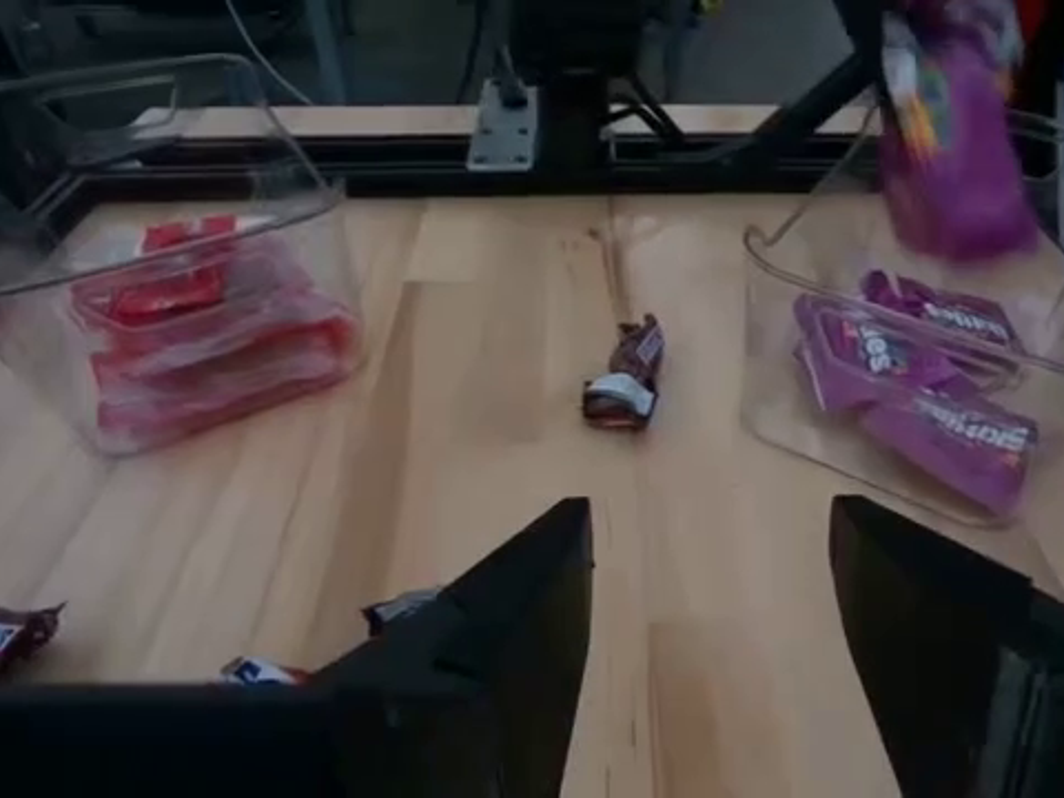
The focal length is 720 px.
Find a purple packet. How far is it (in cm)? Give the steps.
Location: (965, 440)
Edge pixels: (904, 399), (1026, 476)
Size in pixels = √((1026 - 904)² + (476 - 399)²) = 144 px
Physical size ≈ 6.8 cm
Distance from the camera = focal length × physical size / size in pixels = 720 × 6.8 / 144 = 34.0 cm
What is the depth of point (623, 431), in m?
0.377
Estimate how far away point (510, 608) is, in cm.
7.1
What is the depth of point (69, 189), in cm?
51.7
